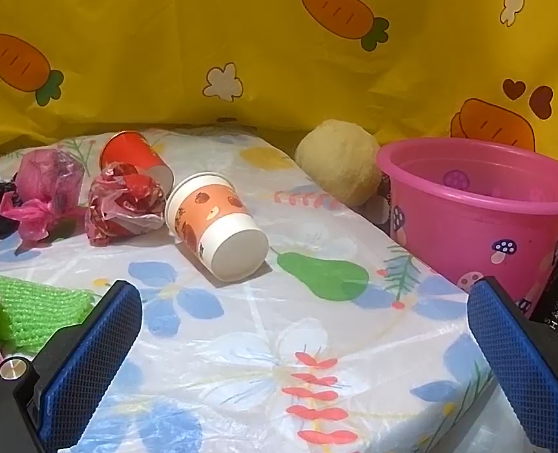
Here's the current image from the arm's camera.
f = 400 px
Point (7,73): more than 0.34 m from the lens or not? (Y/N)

Y

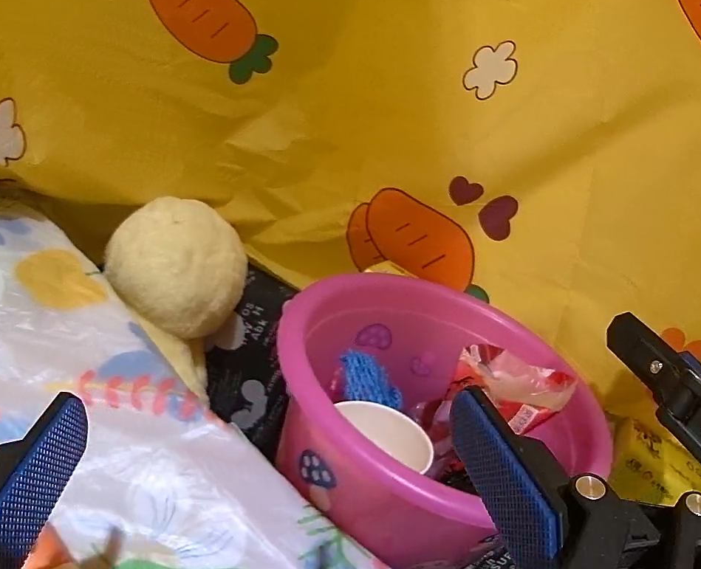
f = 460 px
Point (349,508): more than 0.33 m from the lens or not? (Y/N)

N

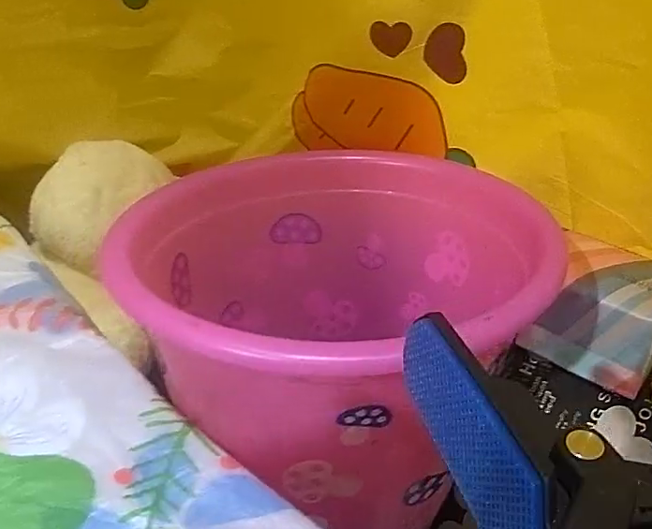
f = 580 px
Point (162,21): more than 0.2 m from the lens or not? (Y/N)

Y

